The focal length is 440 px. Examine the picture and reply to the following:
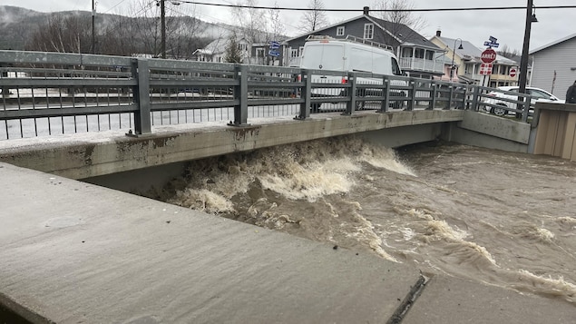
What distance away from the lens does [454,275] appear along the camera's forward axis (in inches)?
195

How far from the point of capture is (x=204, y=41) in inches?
3123

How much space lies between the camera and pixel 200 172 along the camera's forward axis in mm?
7262

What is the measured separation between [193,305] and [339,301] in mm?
680

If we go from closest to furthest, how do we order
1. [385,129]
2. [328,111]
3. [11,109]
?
1. [11,109]
2. [328,111]
3. [385,129]

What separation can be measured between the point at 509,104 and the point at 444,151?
8.05 meters

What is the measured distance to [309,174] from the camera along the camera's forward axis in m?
8.83

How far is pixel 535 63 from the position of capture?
35.0m

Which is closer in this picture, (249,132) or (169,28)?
(249,132)

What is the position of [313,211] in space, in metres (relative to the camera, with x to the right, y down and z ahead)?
(0.41, 0.79, 7.21)

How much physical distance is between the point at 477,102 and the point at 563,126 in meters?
3.06

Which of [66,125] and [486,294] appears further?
[66,125]

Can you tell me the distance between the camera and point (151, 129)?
20.2ft

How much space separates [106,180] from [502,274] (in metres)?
5.04

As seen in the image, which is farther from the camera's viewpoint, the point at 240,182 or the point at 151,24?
the point at 151,24

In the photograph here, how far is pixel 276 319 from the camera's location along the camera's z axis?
6.41 feet

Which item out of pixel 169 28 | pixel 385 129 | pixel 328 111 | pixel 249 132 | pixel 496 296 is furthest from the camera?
pixel 169 28

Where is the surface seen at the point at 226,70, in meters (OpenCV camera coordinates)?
(-0.98, -1.45, 7.05)

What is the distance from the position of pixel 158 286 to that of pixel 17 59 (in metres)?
3.79

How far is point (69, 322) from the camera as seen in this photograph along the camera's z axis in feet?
6.11

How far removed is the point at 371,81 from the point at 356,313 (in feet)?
41.6

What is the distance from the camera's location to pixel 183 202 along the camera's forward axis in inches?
263

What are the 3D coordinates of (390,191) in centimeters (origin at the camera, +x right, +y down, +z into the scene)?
(206, 58, 894)
